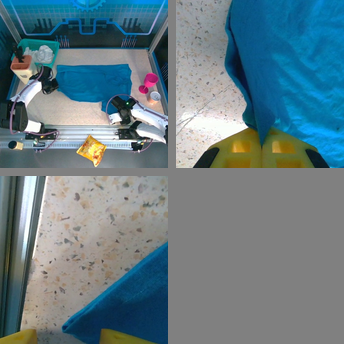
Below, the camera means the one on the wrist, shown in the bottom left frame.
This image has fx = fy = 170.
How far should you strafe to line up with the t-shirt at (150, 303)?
Right by 4.5 cm

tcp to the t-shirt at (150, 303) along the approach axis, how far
Approximately 0.7 cm

